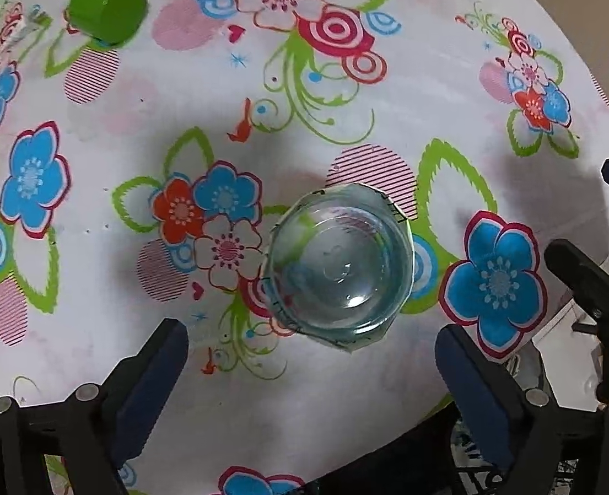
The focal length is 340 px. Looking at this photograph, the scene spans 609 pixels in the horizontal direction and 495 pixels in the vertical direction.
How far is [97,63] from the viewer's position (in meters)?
0.202

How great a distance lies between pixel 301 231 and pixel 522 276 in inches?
6.57

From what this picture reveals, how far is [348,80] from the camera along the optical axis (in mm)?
203

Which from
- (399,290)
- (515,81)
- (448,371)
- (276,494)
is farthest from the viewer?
(515,81)

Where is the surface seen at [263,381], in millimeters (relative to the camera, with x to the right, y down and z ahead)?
(-25, 80, 190)

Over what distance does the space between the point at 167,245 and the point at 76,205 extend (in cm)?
8.0

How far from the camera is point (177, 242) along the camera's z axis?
0.640ft

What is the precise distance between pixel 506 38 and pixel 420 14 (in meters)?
0.082

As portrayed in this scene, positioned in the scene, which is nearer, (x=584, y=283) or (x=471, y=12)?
(x=584, y=283)

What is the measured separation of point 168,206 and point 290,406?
0.467ft

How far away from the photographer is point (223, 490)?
183 mm

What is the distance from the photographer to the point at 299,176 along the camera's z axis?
0.199 metres

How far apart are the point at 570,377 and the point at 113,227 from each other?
141.6cm

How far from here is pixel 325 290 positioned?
125 millimetres

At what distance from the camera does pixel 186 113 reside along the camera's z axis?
200 mm

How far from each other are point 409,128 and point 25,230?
0.289 m

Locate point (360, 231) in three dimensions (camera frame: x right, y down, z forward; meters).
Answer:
(0.021, -0.006, 0.126)

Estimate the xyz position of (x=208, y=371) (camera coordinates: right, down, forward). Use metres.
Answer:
(-0.058, 0.076, 0.190)

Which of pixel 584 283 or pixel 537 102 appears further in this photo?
pixel 537 102

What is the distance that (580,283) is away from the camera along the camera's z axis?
110mm

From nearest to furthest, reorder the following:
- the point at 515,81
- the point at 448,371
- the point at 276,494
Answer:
the point at 448,371
the point at 276,494
the point at 515,81

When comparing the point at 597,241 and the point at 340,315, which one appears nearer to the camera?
the point at 340,315

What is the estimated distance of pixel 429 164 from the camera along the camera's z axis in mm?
200
